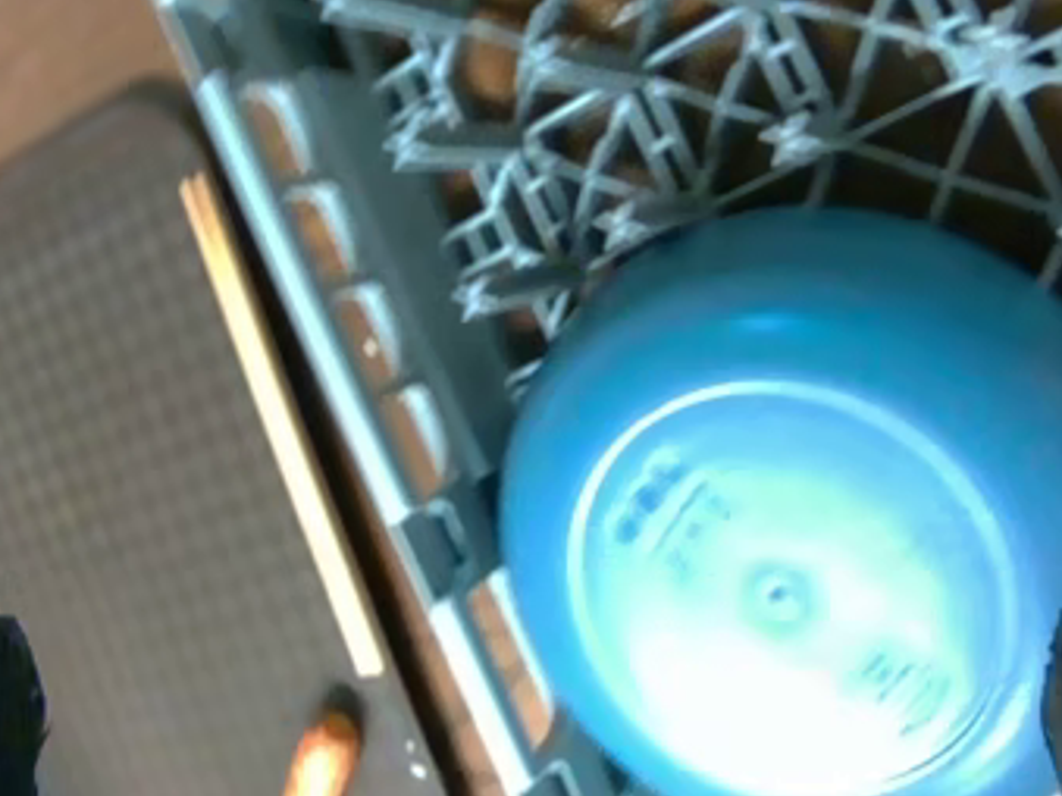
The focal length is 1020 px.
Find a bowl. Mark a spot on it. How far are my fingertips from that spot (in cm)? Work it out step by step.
Where the fingertips would meet: at (518, 701), depth ≈ 9.5 cm
Bowl: at (831, 471), depth ≈ 26.0 cm
Forward = object depth − fingertip depth = 26.0 − 9.5 = 16.5 cm
Right of the fingertips ≈ 8.0 cm
Down from the fingertips ≈ 0.2 cm
Distance = √(forward² + right² + down²) = √(16.5² + 8.0² + 0.2²) = 18.3 cm
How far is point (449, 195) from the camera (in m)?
0.41
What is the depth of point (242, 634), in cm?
50.3
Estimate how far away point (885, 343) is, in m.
0.25
